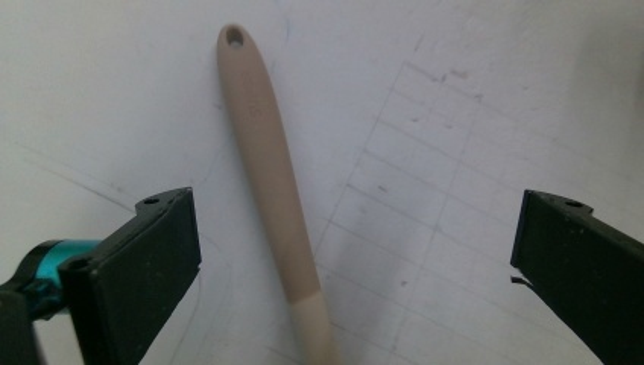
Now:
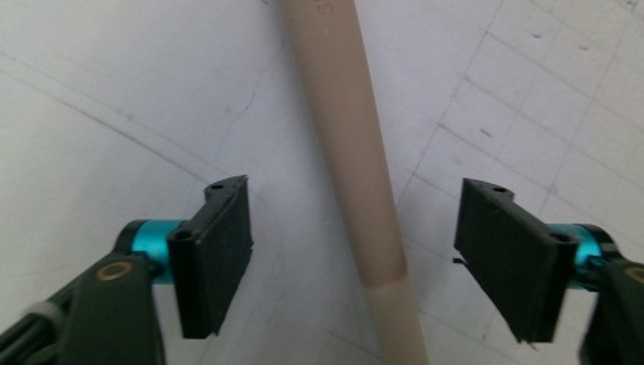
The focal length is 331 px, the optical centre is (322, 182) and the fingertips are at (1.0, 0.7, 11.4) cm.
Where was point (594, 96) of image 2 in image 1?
[460, 159]
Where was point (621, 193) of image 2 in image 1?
[490, 228]
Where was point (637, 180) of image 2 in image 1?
[500, 217]
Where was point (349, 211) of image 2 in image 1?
[276, 248]
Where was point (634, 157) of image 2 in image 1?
[495, 201]
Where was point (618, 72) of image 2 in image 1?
[475, 142]
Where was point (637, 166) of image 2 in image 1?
[498, 207]
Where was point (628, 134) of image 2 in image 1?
[488, 185]
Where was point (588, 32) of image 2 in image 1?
[450, 116]
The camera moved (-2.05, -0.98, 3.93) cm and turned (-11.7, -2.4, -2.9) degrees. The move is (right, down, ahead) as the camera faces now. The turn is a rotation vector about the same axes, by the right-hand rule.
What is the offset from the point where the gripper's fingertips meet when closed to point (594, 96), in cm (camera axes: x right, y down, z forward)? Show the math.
Match in image 1: (460, 159)
Lens distortion: small
Without the rotation = (460, 159) rotated by (11.7, 2.4, 2.9) degrees = (485, 96)
Parallax in x = 485 - 594 = -109 px
Pixels from centre = 485 - 322 = 163 px
Depth = (focal length × move right - pixels from centre × move ahead) / parallax = (331 × (-2.05) - 163 × 3.93) / (-109) = (-678.55 - 640.59) / (-109) = -1319.14 / (-109) = 12.1 cm
Right of the camera ≈ 10.1 cm
Down from the camera ≈ -3.2 cm
Offset = (right, down, depth) - fingertips = (10.1, -3.2, 12.1) - (1.0, 0.7, 11.4) = (9.1, -3.9, 0.7) cm
If I closed now, would that point be between the fingertips? no
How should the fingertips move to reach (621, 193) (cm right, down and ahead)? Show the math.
Match in image 1: (490, 228)
Lens distortion: small
Without the rotation = (490, 228) rotated by (11.7, 2.4, 2.9) degrees = (505, 169)
Parallax in x = 505 - 621 = -116 px
Pixels from centre = 505 - 322 = 183 px
Depth = (focal length × move right - pixels from centre × move ahead) / parallax = (331 × (-2.05) - 183 × 3.93) / (-116) = (-678.55 - 719.19) / (-116) = -1397.74 / (-116) = 12.0 cm
Right of the camera ≈ 11.0 cm
Down from the camera ≈ 0.4 cm
Offset = (right, down, depth) - fingertips = (11.0, 0.4, 12.0) - (1.0, 0.7, 11.4) = (10.0, -0.3, 0.6) cm
If I closed now, would that point be between the fingertips? no
